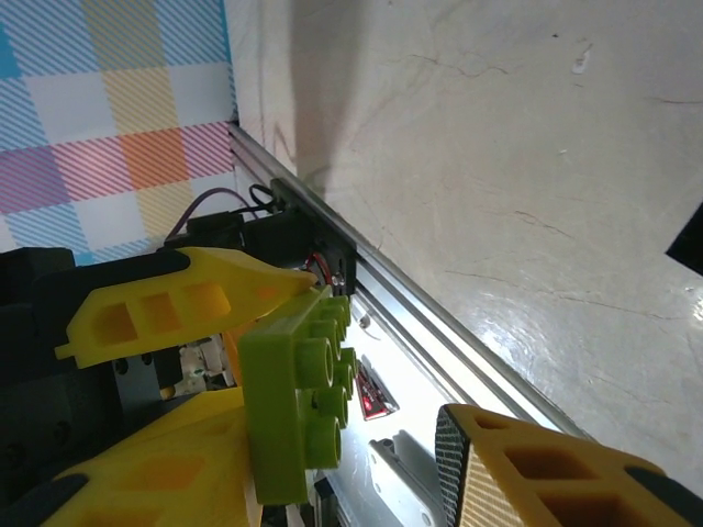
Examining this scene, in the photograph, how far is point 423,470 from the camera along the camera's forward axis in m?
0.395

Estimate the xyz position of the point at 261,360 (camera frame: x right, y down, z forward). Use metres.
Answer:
(-0.015, 0.017, 0.076)

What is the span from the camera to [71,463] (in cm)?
11.9

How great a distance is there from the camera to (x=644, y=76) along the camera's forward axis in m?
0.150

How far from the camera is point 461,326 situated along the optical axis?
0.939 ft

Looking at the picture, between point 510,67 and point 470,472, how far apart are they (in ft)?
0.611

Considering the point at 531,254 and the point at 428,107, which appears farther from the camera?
the point at 428,107

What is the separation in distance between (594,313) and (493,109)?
0.108 meters

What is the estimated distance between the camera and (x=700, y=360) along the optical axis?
15.9cm

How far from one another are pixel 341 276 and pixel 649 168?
29.5 cm

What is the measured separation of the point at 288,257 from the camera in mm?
452

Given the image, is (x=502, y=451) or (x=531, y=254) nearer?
(x=502, y=451)

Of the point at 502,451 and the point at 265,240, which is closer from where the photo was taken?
the point at 502,451

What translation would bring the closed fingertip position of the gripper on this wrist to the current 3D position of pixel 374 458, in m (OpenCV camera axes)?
(0.025, 0.152, 0.323)

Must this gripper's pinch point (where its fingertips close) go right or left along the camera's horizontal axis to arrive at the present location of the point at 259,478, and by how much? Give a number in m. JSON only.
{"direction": "left", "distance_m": 0.018}

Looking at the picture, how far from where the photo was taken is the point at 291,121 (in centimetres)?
44.9

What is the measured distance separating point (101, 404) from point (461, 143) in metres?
0.208

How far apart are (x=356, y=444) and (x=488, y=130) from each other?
17.62 inches

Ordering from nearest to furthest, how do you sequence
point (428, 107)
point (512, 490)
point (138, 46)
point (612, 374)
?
point (512, 490) → point (612, 374) → point (428, 107) → point (138, 46)

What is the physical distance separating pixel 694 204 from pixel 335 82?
268 millimetres

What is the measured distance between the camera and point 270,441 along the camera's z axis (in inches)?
3.05

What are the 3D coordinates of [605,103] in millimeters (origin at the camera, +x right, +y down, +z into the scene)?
(100, -62, 164)

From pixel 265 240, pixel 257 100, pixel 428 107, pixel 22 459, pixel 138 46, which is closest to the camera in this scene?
pixel 22 459

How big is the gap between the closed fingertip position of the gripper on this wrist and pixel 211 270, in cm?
5.7

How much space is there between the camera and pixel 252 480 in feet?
0.256

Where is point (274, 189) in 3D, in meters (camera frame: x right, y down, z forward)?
(-0.090, -0.094, 0.539)

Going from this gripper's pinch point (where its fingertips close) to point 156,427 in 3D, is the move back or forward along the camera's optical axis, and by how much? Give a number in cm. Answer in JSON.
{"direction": "forward", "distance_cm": 3.4}
